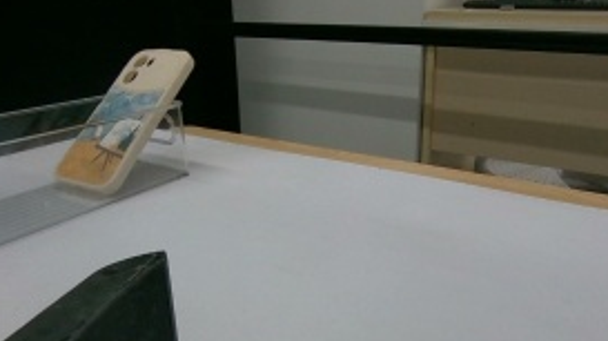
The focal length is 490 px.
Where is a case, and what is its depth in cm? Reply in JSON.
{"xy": [123, 114], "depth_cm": 46.0}
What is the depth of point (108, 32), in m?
1.357
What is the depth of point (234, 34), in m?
1.444
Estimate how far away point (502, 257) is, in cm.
33.9
